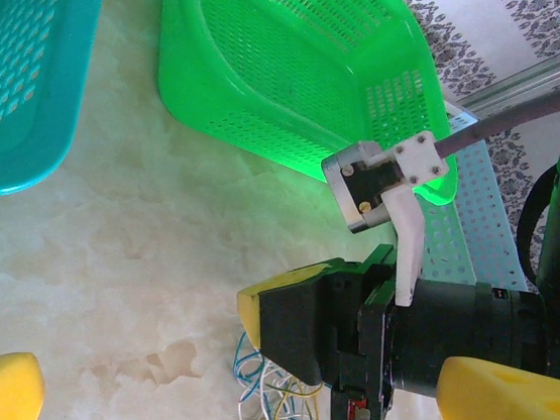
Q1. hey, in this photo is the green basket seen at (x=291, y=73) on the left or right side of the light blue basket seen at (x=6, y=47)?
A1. right

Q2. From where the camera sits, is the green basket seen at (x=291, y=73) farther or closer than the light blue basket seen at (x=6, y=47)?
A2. farther

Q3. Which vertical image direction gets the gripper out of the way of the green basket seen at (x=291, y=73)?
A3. down

